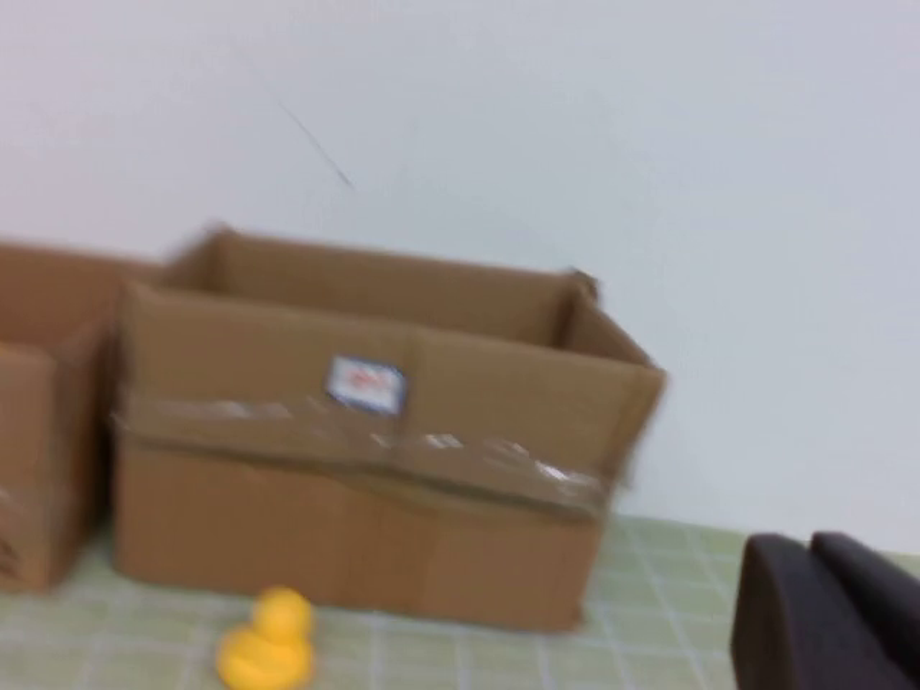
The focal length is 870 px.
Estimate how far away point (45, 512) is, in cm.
46.5
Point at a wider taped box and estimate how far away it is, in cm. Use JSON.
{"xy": [362, 430], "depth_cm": 46.6}
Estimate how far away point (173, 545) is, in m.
0.504
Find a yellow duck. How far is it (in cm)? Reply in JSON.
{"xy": [266, 654], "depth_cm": 44.1}
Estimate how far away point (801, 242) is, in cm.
63.1
